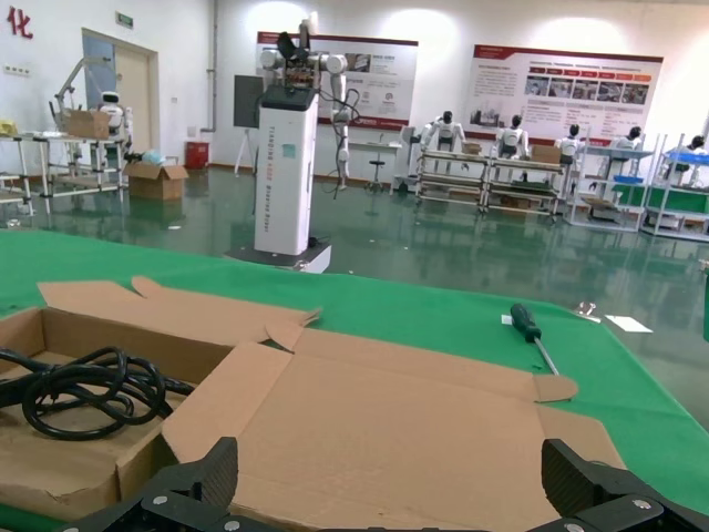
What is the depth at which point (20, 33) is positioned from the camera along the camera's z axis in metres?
4.47

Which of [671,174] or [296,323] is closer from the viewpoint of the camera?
[296,323]

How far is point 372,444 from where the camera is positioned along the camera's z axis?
34.4 centimetres

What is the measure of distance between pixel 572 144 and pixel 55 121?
616.8cm

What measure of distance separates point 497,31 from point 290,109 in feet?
15.87

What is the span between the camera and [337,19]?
6135 millimetres

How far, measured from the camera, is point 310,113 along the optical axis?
7.957ft

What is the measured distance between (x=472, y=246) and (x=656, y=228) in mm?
2803

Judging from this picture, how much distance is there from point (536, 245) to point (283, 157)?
318.1 cm

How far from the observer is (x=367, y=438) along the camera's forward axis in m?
0.35

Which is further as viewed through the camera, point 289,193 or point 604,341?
point 289,193

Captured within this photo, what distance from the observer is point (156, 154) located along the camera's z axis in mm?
5170

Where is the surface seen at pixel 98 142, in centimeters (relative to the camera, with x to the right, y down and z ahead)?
(-275.3, -134.3, 457.2)

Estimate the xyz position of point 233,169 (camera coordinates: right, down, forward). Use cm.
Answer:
(-198.7, -160.0, 696.1)

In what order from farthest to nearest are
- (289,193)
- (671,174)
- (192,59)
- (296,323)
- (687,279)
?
(192,59) → (671,174) → (687,279) → (289,193) → (296,323)

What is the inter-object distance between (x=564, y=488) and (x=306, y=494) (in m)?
0.20

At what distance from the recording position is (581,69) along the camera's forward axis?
578.8 centimetres

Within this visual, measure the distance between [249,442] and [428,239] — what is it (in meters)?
4.17

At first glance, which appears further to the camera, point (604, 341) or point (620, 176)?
point (620, 176)

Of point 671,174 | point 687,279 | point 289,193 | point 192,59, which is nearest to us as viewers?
point 289,193

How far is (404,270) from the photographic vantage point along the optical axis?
3485mm

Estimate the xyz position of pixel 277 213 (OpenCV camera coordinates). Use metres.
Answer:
(-0.463, -0.322, 2.534)

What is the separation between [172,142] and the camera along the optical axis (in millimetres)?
6330
